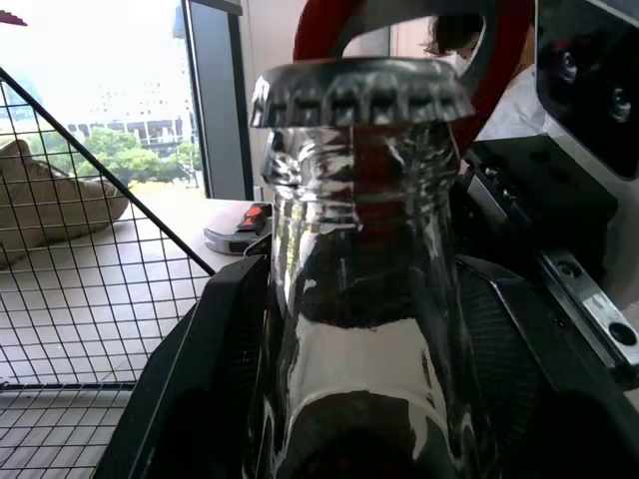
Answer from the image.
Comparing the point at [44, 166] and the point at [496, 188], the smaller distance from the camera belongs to the point at [496, 188].
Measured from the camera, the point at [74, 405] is 22.7 cm away.
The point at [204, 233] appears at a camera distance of 47.8 cm.
